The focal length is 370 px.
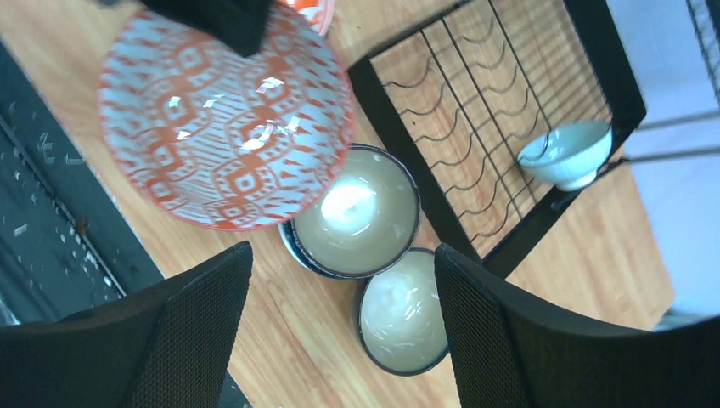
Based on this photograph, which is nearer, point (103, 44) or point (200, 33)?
point (200, 33)

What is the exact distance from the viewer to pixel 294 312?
1.215 ft

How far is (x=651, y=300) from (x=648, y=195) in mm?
192

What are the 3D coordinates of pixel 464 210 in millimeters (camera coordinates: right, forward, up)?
(133, 452, -11)

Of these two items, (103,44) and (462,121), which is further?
(462,121)

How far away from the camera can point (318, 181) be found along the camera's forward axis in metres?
0.20

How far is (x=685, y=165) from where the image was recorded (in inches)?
22.94

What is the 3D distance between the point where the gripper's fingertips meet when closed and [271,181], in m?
0.09

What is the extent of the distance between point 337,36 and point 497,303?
1.253 ft

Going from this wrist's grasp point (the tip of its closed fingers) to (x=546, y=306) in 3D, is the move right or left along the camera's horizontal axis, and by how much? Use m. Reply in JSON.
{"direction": "right", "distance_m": 0.050}

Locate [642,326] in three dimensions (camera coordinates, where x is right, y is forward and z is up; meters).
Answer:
(0.512, 0.647, -0.224)

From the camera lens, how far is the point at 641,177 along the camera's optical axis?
25.30 inches

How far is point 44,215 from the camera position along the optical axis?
28.4cm

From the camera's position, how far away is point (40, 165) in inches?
11.30

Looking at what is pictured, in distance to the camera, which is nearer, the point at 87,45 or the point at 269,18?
the point at 269,18

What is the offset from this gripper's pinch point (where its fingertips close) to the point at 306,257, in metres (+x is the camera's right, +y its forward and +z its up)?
(-0.035, 0.147, -0.026)

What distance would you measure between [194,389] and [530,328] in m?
0.09

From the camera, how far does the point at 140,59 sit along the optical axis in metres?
0.17

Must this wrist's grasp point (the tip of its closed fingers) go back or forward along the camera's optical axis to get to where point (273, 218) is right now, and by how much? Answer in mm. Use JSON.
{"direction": "forward", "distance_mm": 39}

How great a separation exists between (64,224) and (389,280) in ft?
0.95

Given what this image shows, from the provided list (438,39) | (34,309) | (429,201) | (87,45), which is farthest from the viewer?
(438,39)

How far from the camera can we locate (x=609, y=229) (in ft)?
2.01

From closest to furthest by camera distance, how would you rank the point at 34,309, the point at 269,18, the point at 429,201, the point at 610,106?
the point at 269,18 < the point at 34,309 < the point at 429,201 < the point at 610,106

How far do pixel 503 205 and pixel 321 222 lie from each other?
0.26 metres

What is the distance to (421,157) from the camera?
364mm

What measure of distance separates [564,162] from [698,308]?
534 millimetres

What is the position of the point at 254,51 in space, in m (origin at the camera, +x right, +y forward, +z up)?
(-0.056, 0.198, 0.082)
